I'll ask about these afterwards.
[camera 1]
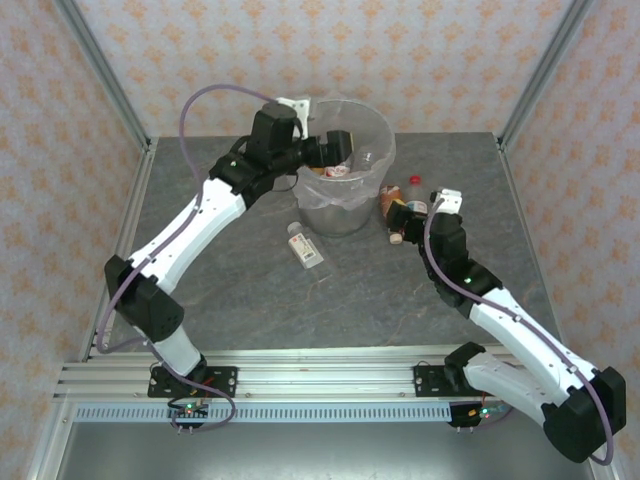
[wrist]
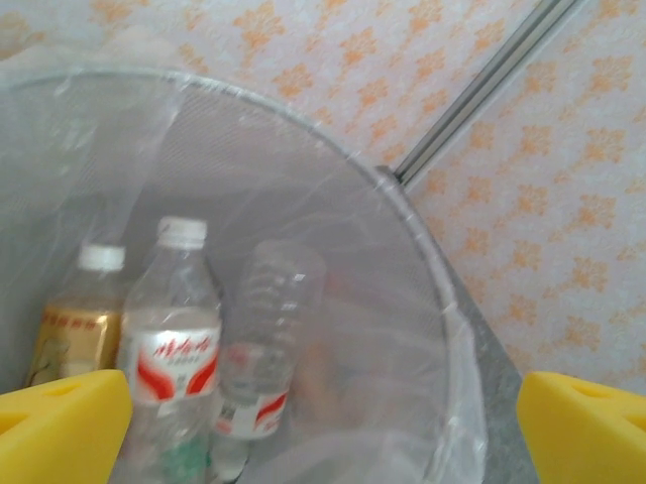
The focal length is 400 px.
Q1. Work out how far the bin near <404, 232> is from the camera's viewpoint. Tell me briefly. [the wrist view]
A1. About 251mm from the camera.

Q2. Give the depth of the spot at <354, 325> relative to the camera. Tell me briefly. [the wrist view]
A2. 276mm, roughly.

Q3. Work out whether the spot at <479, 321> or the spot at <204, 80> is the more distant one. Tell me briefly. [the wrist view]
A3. The spot at <479, 321> lies farther out.

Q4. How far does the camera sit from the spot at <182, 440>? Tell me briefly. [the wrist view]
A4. I'd estimate 287mm.

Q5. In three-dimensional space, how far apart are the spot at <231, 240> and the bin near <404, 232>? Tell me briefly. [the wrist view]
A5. My estimate is 149mm.

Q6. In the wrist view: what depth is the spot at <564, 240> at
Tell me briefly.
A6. 605mm from the camera.

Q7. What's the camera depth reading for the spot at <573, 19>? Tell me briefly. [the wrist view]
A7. I'd estimate 563mm.

